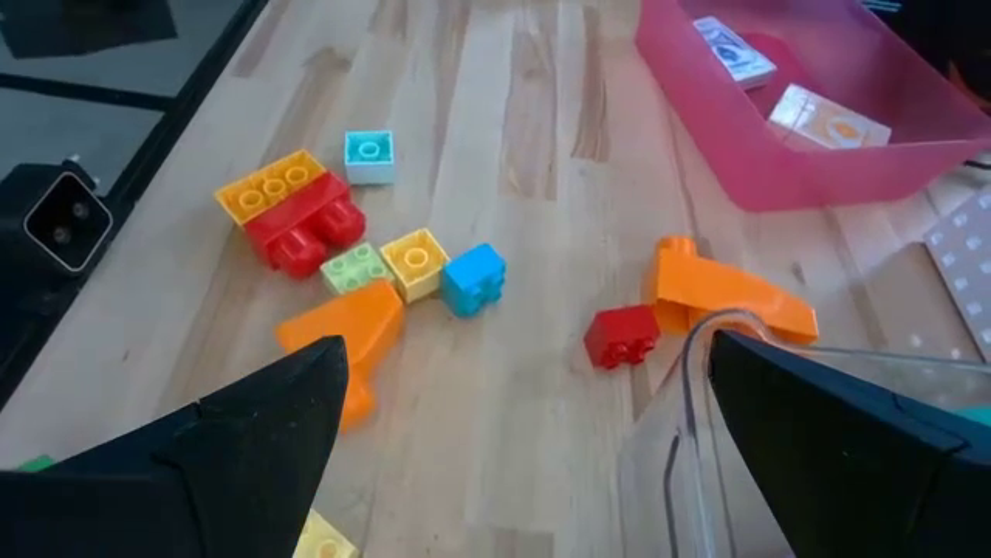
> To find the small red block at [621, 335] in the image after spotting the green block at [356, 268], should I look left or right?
Right.
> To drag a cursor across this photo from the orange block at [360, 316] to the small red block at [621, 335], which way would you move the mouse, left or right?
Right.
